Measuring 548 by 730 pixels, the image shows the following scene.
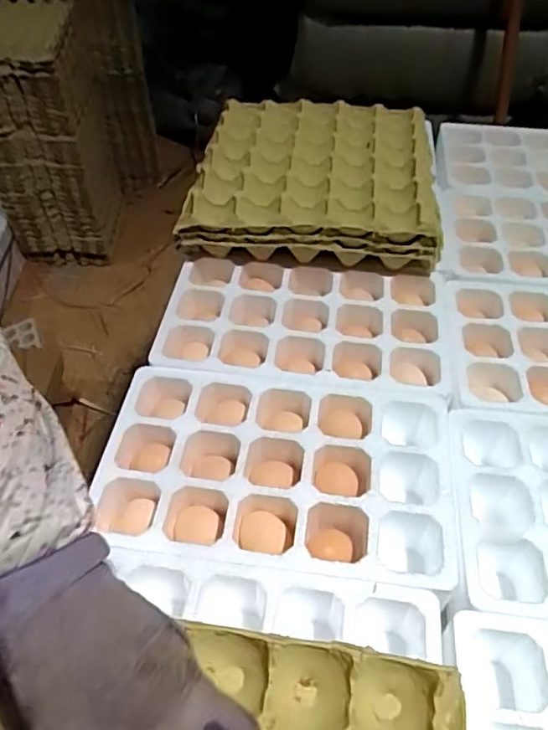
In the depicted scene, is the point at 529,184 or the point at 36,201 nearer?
the point at 529,184

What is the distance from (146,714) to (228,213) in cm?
48.5

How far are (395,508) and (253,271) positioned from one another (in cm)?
32.6

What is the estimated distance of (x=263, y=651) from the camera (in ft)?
1.187

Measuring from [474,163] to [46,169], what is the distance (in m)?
1.207

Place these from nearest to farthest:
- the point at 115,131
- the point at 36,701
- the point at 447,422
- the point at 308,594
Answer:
the point at 36,701
the point at 308,594
the point at 447,422
the point at 115,131

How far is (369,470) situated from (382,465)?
0.47 inches

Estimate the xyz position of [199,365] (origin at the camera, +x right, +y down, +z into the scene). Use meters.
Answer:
(-0.071, 0.000, 0.562)

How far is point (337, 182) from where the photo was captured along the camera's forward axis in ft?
2.141

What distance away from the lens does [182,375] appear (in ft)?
1.836

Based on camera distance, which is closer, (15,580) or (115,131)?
(15,580)

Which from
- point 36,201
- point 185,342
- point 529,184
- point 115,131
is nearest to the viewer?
point 185,342

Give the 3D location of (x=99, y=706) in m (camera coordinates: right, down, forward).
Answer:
(-0.075, 0.147, 0.251)

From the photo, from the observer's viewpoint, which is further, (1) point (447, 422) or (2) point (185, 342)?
(2) point (185, 342)

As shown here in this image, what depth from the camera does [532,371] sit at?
57.0 cm

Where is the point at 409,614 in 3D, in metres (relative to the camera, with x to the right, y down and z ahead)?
(0.097, 0.179, 0.417)

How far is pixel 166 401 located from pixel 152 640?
317 millimetres

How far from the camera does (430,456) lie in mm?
507

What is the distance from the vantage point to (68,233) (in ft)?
5.826

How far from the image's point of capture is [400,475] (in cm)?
52.4

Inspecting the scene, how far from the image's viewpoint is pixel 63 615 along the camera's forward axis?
0.858 ft

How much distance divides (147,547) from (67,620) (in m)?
0.186

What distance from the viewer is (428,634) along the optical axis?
41.6 centimetres
